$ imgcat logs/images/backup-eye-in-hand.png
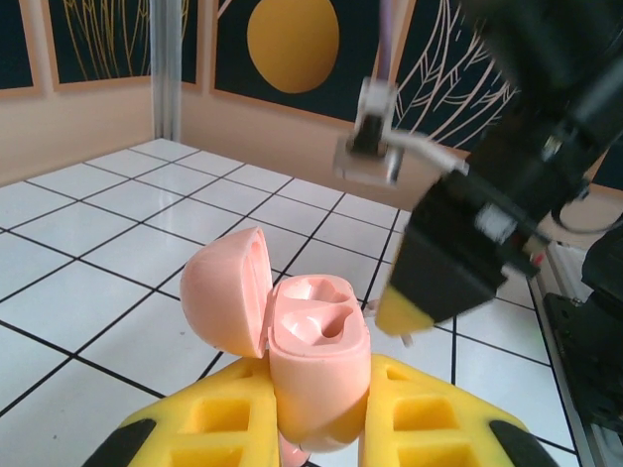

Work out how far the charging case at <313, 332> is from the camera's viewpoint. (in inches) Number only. 3
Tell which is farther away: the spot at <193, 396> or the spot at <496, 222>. spot at <496, 222>
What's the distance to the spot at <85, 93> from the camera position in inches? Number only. 26
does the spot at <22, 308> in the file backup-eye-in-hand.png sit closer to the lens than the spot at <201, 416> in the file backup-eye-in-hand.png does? nope
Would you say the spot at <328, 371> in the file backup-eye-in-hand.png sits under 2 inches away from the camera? nope
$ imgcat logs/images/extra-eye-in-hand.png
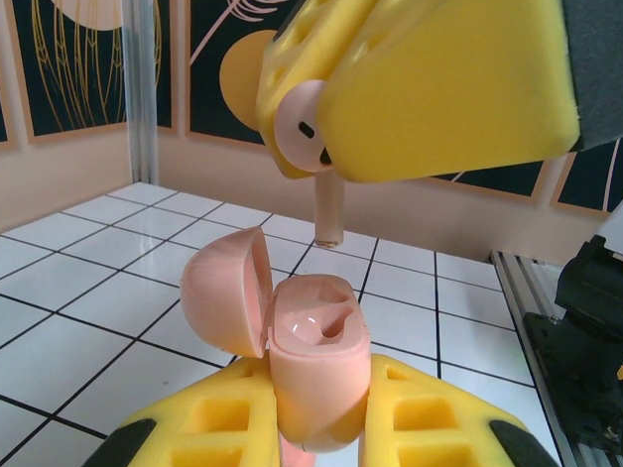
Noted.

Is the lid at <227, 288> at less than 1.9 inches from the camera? nope
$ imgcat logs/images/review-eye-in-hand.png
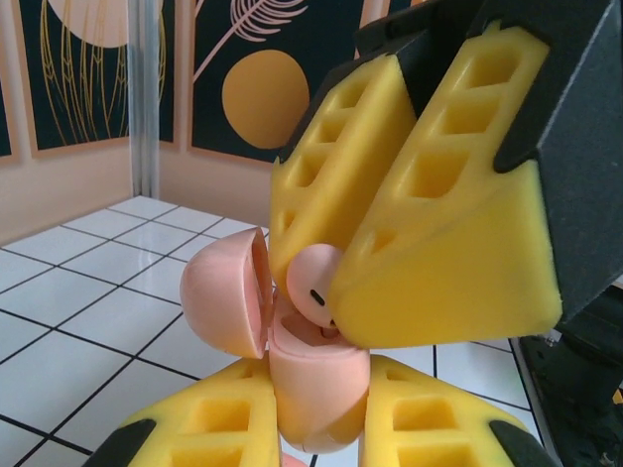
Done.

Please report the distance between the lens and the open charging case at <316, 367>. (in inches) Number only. 3
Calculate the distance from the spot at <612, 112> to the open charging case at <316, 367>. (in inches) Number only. 3
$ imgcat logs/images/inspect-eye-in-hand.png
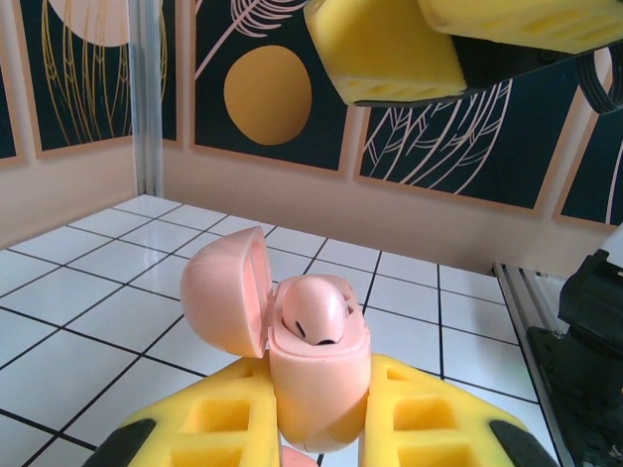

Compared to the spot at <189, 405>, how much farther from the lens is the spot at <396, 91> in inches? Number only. 2
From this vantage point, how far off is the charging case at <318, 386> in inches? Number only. 3
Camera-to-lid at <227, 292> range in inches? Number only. 3
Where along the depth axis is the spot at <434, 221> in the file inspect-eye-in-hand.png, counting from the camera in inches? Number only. 29
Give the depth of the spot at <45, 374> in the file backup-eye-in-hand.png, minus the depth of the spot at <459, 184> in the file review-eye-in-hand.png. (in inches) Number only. 9
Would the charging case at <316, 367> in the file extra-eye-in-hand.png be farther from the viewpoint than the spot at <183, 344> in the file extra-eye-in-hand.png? nope
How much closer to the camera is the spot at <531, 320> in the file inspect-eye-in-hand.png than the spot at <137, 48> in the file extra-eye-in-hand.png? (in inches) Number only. 8
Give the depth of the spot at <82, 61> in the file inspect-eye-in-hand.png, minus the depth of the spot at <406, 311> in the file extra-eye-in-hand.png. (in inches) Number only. 6
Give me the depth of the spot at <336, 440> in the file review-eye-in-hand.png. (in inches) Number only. 3
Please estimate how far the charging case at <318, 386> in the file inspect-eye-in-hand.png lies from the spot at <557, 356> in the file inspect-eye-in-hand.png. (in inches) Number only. 19
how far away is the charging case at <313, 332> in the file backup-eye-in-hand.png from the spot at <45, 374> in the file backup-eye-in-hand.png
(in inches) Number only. 12
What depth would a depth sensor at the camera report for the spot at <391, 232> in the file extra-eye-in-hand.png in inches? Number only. 30
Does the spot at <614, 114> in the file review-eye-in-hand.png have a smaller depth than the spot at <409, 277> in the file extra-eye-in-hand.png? yep
